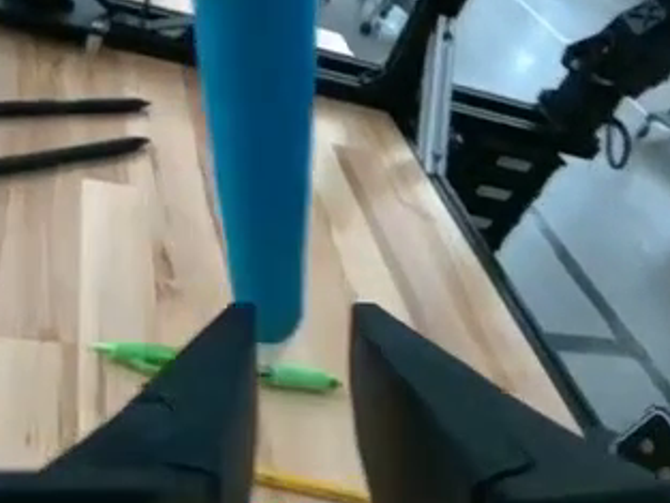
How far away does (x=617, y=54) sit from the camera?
77.4cm

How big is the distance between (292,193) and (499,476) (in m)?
0.046

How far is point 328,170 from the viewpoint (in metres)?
0.591

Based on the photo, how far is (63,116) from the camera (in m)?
0.489

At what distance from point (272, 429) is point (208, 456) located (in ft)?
1.013

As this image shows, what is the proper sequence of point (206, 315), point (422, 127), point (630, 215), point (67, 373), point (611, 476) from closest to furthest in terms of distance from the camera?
1. point (611, 476)
2. point (67, 373)
3. point (206, 315)
4. point (422, 127)
5. point (630, 215)

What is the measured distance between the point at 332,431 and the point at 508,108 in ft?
1.825

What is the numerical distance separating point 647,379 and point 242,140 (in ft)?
7.936

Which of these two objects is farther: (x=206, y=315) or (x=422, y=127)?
(x=422, y=127)

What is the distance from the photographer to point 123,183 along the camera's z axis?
1.511 ft

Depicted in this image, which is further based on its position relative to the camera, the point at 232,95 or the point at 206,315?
the point at 206,315

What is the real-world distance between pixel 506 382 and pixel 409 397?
40.9 cm

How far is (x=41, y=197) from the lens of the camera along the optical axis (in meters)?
0.416

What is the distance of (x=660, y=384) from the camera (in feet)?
7.475

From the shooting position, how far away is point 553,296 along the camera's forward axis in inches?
95.31

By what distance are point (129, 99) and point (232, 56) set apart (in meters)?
0.487

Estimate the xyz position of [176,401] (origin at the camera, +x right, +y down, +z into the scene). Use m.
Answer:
(-0.017, 0.016, 0.072)

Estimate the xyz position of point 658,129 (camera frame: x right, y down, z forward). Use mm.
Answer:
(1825, -705, 4176)

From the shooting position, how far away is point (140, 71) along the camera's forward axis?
584 mm

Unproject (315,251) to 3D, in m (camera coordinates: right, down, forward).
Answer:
(-0.016, -0.001, 0.495)

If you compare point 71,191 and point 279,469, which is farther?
point 71,191

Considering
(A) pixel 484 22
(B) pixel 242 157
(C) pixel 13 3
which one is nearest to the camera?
(B) pixel 242 157

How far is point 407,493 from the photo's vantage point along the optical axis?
0.091 metres
